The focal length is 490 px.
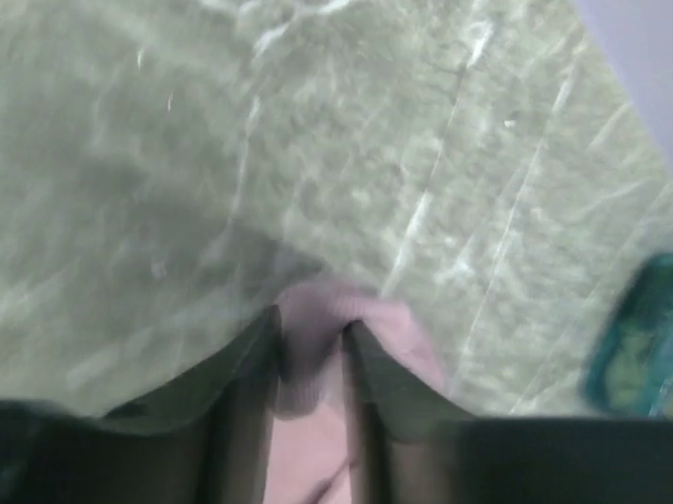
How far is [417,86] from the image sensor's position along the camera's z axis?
28.9 cm

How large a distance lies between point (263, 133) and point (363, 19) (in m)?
0.081

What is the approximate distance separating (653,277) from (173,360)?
496mm

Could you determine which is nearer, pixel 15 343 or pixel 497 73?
pixel 15 343

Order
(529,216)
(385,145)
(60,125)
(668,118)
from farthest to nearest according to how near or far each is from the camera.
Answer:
1. (668,118)
2. (529,216)
3. (385,145)
4. (60,125)

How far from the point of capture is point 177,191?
0.744 feet

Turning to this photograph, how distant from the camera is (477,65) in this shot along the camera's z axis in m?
0.311

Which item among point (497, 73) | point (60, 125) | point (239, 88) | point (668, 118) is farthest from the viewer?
point (668, 118)

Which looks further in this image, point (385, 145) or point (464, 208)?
point (464, 208)

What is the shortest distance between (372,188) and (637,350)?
1.303 feet

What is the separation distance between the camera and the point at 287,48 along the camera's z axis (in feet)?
0.779

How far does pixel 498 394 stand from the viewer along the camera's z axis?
0.440 meters

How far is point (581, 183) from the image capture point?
0.416 m

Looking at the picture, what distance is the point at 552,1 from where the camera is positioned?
1.092 ft

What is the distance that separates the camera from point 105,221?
213 millimetres

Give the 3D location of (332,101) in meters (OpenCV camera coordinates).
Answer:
(-0.002, -0.079, 0.260)

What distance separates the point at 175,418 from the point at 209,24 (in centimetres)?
19.3

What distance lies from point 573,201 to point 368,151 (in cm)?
22.9

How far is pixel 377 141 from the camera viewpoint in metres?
0.284

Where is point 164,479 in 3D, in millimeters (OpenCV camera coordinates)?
(-22, 29, 61)

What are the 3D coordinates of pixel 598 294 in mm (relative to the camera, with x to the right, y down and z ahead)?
(264, 43, 493)

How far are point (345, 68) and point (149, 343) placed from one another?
0.568 feet

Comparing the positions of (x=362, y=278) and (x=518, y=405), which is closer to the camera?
(x=362, y=278)
